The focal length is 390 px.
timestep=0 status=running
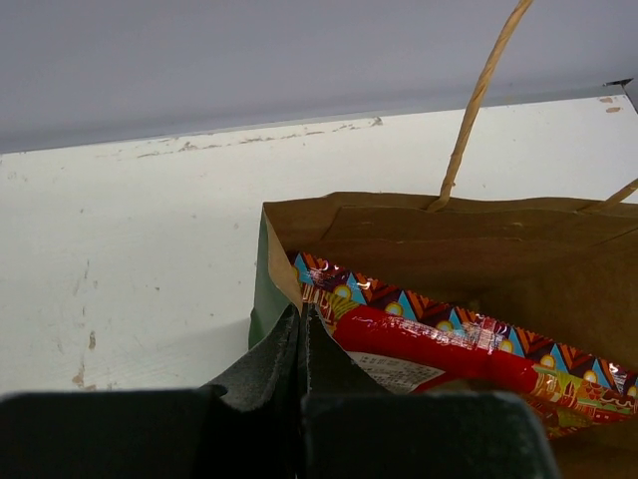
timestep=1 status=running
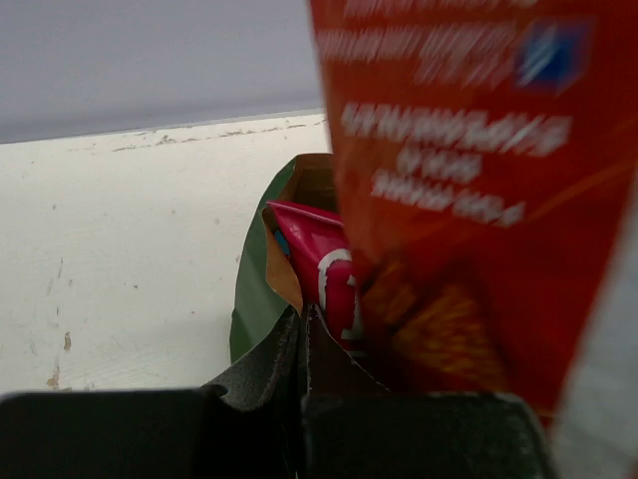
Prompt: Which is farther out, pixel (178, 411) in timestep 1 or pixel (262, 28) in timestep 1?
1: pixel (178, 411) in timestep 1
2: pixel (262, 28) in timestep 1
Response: 2

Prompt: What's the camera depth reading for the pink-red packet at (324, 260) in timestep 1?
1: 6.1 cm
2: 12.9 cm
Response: 2

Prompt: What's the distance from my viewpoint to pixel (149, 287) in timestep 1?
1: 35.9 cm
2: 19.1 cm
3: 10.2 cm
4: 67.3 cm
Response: 1

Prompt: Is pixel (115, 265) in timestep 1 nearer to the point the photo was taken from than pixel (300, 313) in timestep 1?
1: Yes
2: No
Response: 2

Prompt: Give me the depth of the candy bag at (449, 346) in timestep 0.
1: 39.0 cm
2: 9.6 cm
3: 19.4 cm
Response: 3

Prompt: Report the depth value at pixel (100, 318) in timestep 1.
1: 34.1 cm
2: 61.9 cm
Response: 1

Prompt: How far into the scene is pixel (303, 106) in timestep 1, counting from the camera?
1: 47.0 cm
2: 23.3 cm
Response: 1

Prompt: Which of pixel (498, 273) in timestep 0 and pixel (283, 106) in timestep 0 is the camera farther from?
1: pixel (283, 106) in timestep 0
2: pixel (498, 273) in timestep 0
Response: 1

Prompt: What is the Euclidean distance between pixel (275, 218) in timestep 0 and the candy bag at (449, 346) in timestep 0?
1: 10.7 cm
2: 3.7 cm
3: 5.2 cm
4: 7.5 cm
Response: 1

